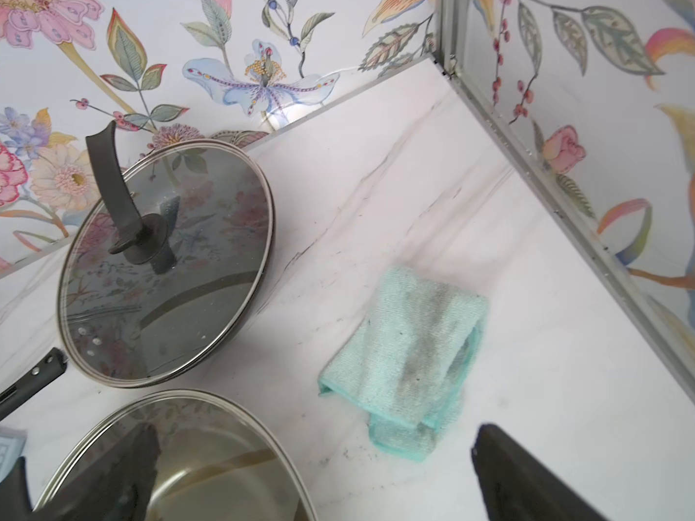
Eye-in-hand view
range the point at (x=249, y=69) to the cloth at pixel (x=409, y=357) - 45 cm
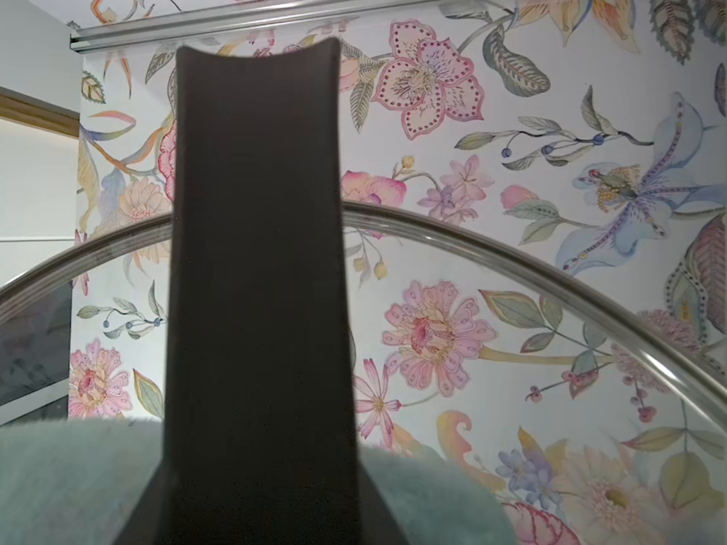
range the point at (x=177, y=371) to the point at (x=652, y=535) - 74 cm
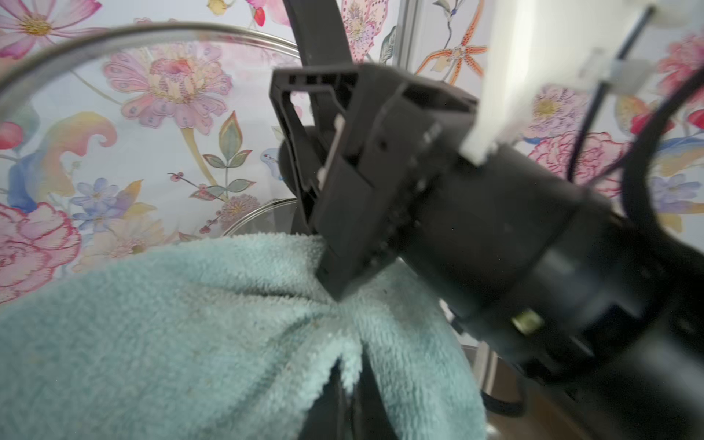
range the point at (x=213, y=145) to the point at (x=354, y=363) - 45 cm
